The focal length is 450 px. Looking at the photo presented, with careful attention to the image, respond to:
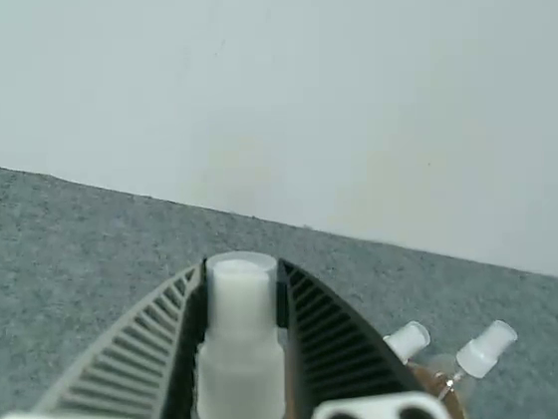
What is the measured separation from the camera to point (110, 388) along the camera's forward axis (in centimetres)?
8.5

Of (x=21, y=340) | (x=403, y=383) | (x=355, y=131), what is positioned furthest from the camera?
(x=355, y=131)

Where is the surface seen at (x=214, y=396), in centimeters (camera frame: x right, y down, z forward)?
(-1.9, 5.5, 13.2)

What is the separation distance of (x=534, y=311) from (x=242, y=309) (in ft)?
2.176

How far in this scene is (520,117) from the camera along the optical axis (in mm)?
575

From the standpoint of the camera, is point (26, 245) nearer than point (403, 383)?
No

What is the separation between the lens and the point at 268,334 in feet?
0.429

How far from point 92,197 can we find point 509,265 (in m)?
0.657

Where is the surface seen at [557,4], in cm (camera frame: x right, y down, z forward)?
(29.1, -21.4, 47.9)

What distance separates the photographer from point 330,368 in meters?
0.090

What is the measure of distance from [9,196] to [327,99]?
39.8 centimetres

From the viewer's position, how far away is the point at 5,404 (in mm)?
364

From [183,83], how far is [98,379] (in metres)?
0.475

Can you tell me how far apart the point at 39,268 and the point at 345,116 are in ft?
1.287

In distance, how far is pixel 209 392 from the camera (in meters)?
0.132

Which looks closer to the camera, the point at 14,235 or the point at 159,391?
the point at 159,391

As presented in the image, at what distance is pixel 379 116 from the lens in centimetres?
56.6

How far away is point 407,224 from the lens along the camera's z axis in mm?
698

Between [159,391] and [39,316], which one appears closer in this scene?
[159,391]

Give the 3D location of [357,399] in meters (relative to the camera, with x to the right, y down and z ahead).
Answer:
(0.014, 0.035, 0.082)

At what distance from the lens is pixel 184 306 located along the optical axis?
0.360 feet

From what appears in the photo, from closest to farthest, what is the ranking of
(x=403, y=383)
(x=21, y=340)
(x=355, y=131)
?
(x=403, y=383)
(x=21, y=340)
(x=355, y=131)

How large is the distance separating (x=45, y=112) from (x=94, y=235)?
0.165 meters
